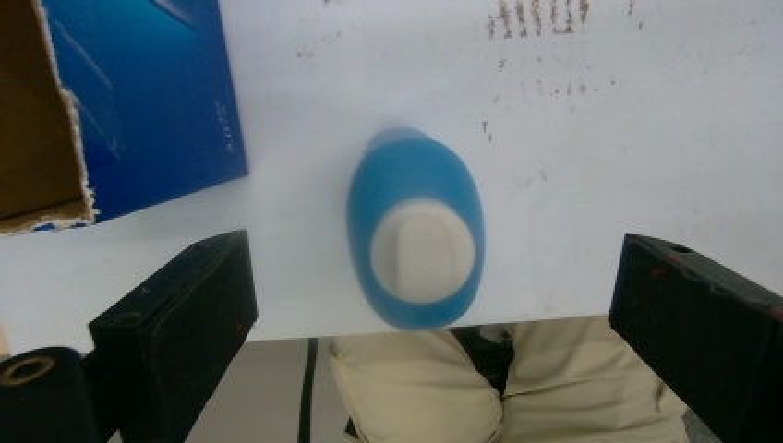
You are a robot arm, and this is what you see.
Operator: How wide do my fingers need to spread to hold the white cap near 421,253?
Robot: 3.1 cm.
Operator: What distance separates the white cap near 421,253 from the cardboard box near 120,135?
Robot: 13.3 cm.
